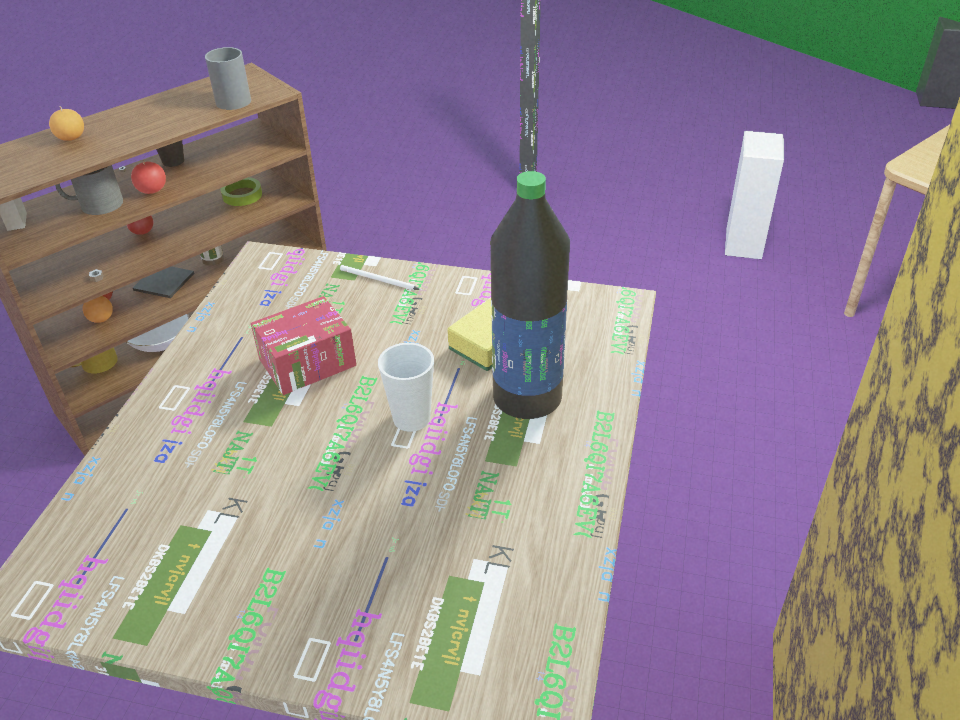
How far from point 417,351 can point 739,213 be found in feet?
5.984

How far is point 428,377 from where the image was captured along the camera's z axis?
1055 millimetres

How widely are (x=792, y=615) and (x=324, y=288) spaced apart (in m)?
1.006

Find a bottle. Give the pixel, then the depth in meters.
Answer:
(529, 303), 0.999 meters

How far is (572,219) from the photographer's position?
293.0cm

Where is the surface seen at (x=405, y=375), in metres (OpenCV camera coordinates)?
(-0.091, 0.019, 1.110)

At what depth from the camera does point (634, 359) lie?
1197 mm

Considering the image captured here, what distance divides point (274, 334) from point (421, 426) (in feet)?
0.741

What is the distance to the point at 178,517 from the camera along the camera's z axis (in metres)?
1.015

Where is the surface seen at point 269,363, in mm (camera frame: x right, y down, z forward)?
(-269, 4, 1161)

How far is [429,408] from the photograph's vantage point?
1.100m

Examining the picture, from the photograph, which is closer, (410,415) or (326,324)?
(410,415)

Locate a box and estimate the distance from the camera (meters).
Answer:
(304, 344), 1.136 meters

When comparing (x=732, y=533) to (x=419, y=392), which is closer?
(x=419, y=392)

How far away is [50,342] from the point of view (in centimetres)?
206.5

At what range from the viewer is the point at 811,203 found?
2.970 metres

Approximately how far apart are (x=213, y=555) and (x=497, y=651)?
1.069 feet

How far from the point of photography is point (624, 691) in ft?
5.608

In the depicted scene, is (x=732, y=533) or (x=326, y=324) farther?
(x=732, y=533)
